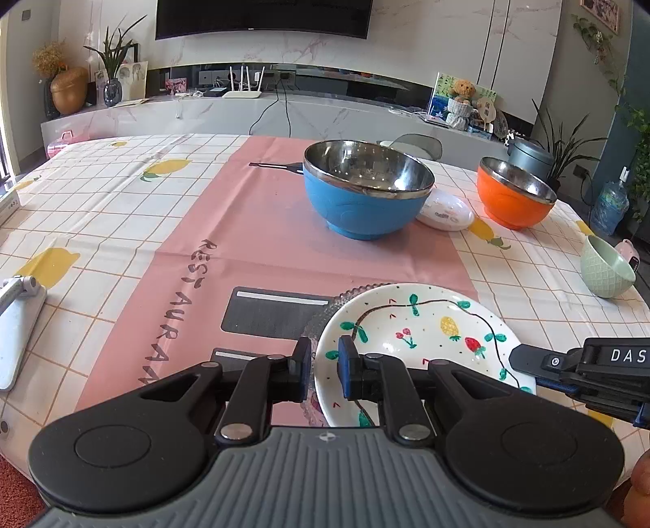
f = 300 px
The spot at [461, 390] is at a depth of 3.0 inches.
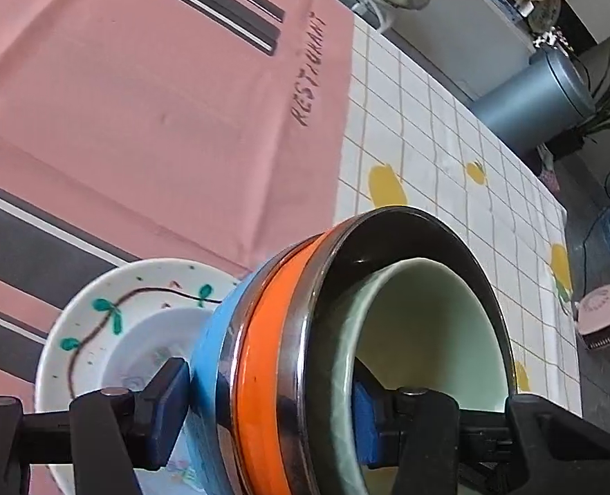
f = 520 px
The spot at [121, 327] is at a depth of 8.7 inches.
